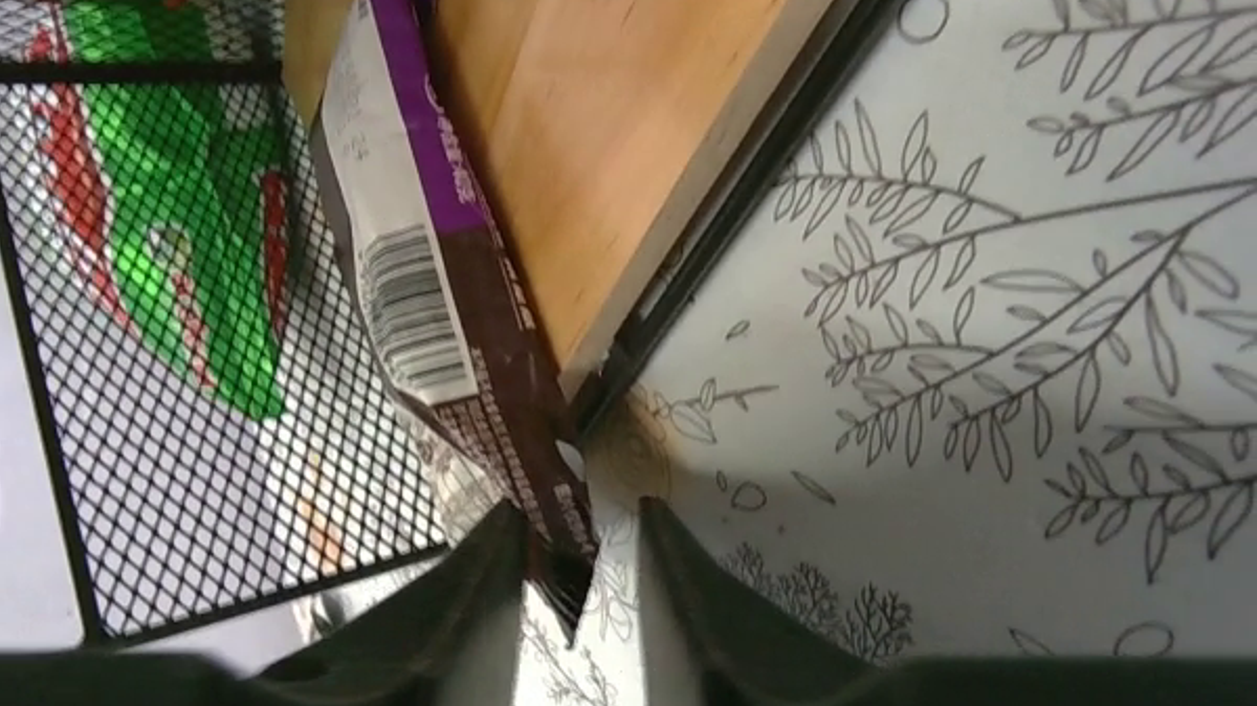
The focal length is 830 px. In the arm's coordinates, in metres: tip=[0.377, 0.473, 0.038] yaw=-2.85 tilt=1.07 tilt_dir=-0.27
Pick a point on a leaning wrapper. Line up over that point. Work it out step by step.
Leaning wrapper: at (420, 300)
Going straight down, the gripper lands at: (579, 519)
Error right in the picture ≈ -0.023 m
Error up in the picture ≈ 0.038 m
Picture right, in the arm's axes = (cos(yaw), sin(yaw)) = (cos(-2.85), sin(-2.85)) = (-0.958, -0.287)
Picture up, in the arm's axes = (-sin(yaw), cos(yaw)) = (0.287, -0.958)
Move = error right * picture right + error up * picture up = -0.023 * (-0.958, -0.287) + 0.038 * (0.287, -0.958) = (0.033, -0.030) m
New position = tip + move = (0.377, 0.473) + (0.033, -0.030) = (0.410, 0.443) m
Length of the move = sqrt(0.033^2 + (-0.030)^2) = 0.045 m
Lined up already (within 0.02 m)? 0.045 >= 0.02, so no
